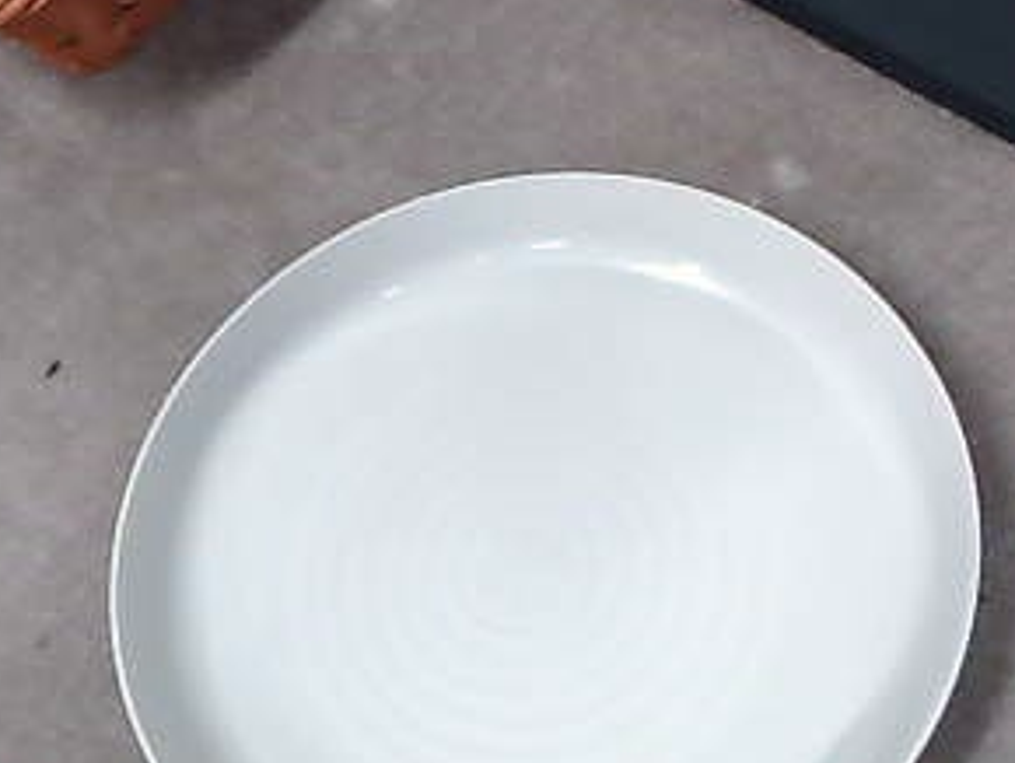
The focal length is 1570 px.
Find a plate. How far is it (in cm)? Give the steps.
Pixel: (547, 558)
Endpoints: (113, 574), (978, 574)
Span in the image = 978 - 113 = 865 px
Physical span ≈ 18.4 cm
Depth = focal length × physical span / span in the image = 1570 × 18.4 / 865 = 33.4 cm
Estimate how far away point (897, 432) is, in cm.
33.3
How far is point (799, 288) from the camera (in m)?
0.349
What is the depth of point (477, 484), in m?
0.362
